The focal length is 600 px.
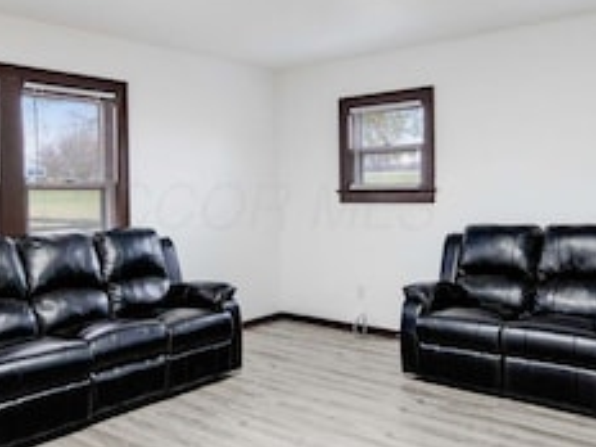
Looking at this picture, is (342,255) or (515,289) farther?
(342,255)

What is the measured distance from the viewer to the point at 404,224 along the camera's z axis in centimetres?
555

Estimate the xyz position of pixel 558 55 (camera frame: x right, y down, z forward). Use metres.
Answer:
(1.98, -1.30, 4.63)

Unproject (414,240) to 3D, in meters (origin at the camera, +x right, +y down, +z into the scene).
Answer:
(1.04, 0.13, 5.49)

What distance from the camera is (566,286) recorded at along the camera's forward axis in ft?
14.0

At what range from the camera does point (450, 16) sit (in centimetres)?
448

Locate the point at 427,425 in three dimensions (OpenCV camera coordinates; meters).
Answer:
(0.74, 1.15, 3.54)

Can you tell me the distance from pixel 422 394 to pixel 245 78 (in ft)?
11.7

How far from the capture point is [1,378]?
3.02 m

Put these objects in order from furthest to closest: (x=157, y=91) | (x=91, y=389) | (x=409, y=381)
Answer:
(x=157, y=91)
(x=409, y=381)
(x=91, y=389)

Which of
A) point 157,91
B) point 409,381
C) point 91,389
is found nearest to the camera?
point 91,389

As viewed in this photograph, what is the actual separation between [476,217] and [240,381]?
2.39 meters

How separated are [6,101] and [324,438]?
3108 millimetres

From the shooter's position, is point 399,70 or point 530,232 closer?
point 530,232

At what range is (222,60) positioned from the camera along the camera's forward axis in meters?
5.78

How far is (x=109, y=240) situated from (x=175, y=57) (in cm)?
193

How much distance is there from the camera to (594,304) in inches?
161

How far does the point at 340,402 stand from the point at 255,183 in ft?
9.37

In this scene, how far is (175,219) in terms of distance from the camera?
539cm

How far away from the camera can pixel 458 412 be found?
3.75 meters

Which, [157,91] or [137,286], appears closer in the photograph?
[137,286]

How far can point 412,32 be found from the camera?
16.1 feet

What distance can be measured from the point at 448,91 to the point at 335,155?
1289 mm
